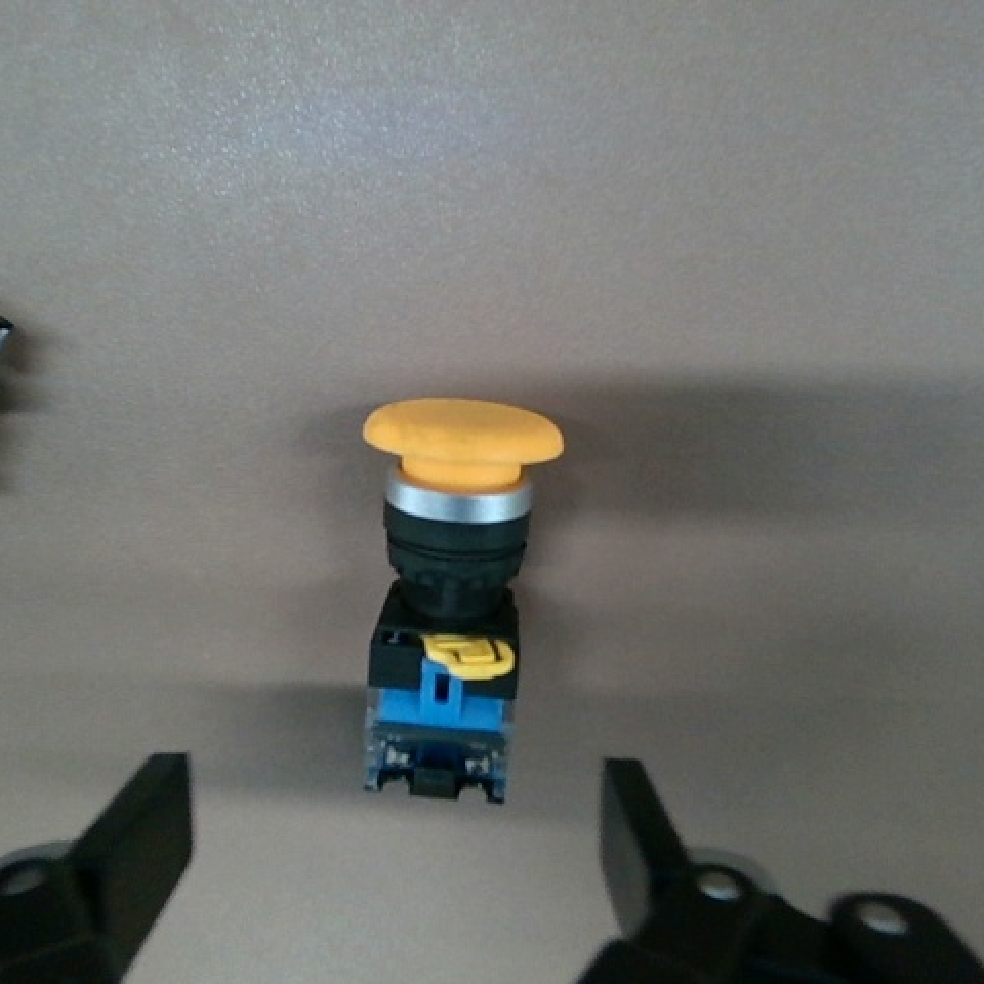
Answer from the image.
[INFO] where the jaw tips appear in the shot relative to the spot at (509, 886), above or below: above
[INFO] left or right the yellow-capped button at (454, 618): right
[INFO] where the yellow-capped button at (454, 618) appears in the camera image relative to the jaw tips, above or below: above
